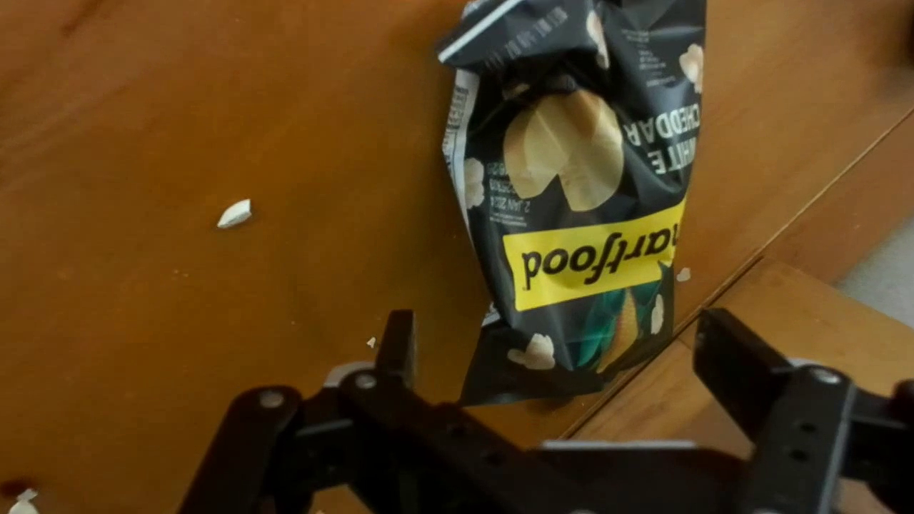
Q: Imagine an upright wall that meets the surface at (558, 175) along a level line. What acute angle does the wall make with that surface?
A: 69°
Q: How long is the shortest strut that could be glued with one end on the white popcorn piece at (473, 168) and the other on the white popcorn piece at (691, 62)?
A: 0.084 m
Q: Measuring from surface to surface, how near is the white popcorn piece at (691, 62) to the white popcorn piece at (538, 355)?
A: 0.110 m
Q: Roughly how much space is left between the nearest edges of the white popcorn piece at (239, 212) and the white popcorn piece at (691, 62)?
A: 0.162 m
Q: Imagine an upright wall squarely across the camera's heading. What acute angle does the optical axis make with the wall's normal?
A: 55°
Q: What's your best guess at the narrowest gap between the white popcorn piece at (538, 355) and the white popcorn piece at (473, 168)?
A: 0.057 m
